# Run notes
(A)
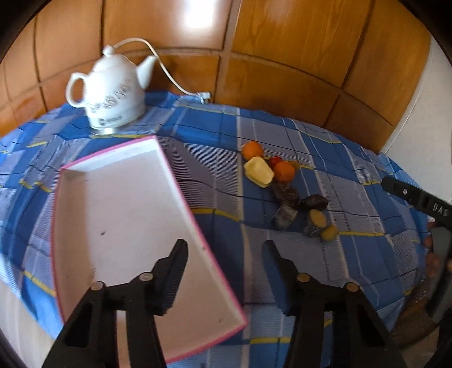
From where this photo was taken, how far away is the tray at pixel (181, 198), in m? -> Maybe 0.200 m.
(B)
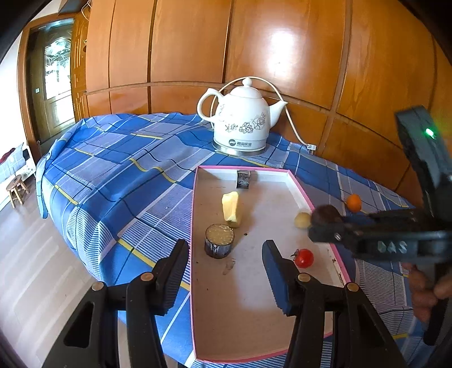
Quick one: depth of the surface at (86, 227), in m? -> It's about 0.208 m away.
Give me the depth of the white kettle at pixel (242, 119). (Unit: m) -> The depth is 0.373 m.
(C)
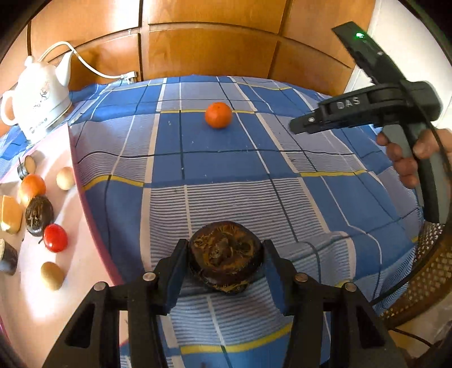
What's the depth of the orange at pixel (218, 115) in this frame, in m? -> The camera is 0.216 m from the orange at pixel (218, 115).
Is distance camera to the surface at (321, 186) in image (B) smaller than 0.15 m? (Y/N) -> N.
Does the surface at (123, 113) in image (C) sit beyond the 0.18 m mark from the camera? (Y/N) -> Y.
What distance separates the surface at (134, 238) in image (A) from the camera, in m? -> Somewhere near 0.185 m.
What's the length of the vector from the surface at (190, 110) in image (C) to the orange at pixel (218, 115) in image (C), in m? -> Somewhere around 0.072 m.
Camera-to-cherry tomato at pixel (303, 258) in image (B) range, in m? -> Somewhere near 0.191 m.
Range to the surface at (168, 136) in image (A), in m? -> The depth is 0.306 m.
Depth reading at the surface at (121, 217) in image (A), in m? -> Looks like 0.198 m.
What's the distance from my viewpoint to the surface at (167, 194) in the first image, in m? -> Roughly 0.229 m from the viewpoint.
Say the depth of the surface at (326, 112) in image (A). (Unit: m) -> I'd say 0.462 m.
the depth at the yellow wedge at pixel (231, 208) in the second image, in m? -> Its depth is about 0.235 m.
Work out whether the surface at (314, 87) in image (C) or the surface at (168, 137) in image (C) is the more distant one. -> The surface at (314, 87) in image (C) is the more distant one.
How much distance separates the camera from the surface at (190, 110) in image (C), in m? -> About 0.259 m.
